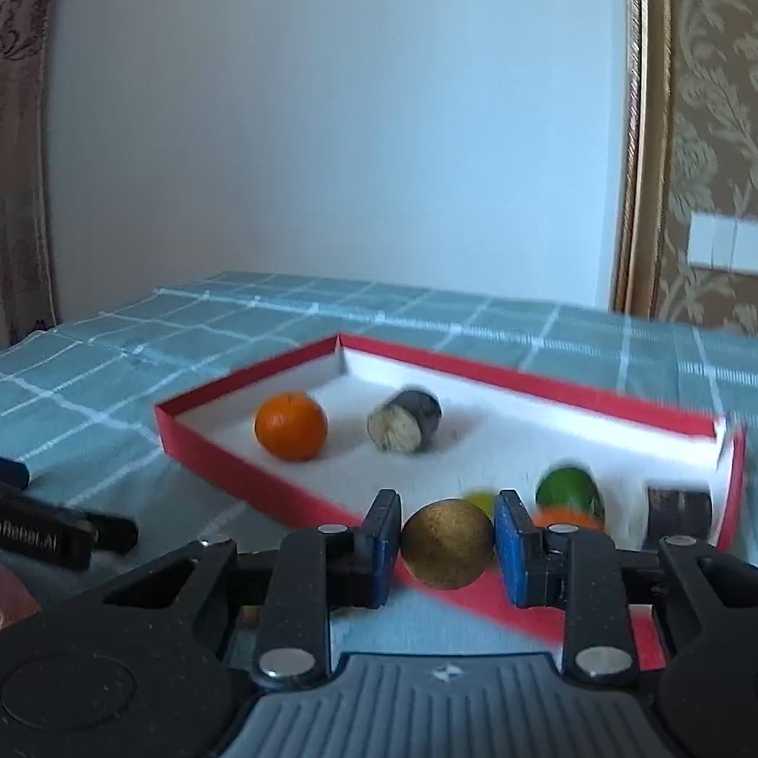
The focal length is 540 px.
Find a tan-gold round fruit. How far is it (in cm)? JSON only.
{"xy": [448, 544], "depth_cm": 13.2}
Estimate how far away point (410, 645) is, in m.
0.194
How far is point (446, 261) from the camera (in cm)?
97.0
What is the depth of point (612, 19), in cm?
78.6
